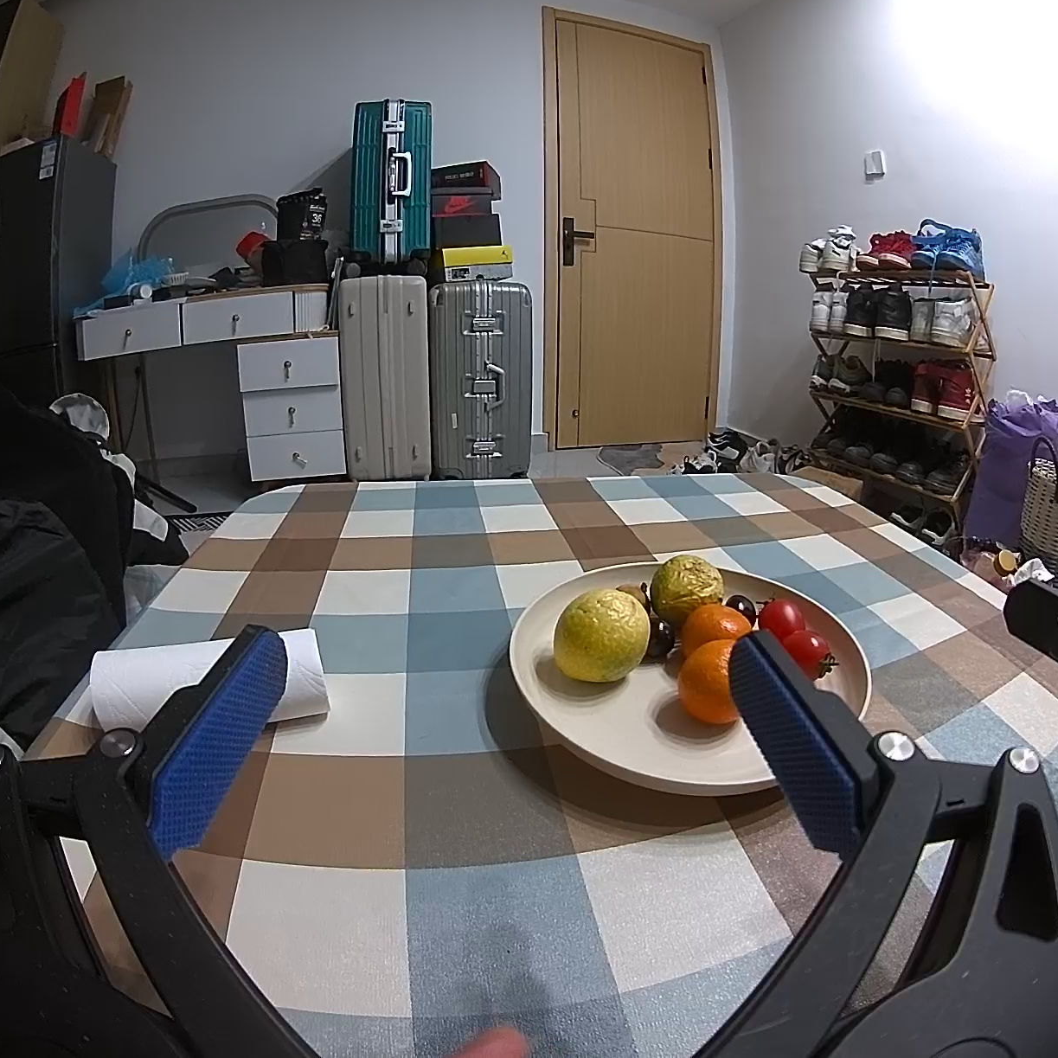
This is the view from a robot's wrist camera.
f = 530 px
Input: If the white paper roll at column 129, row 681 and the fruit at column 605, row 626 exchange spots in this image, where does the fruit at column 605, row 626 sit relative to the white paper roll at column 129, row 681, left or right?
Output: left
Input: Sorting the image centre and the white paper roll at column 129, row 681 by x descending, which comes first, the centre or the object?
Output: the centre
